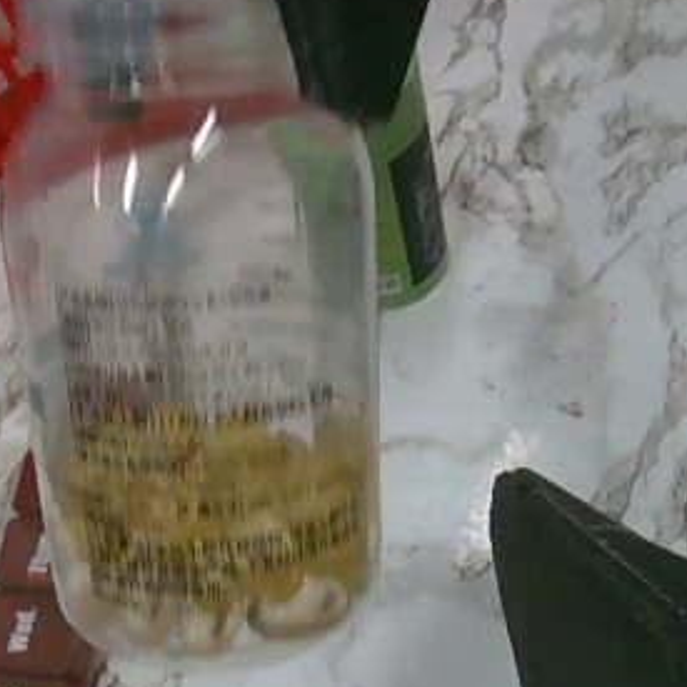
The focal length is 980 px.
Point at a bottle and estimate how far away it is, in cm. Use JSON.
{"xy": [188, 268], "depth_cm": 11.4}
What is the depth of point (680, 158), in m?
0.40
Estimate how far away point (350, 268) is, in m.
0.12
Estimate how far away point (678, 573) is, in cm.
10.1
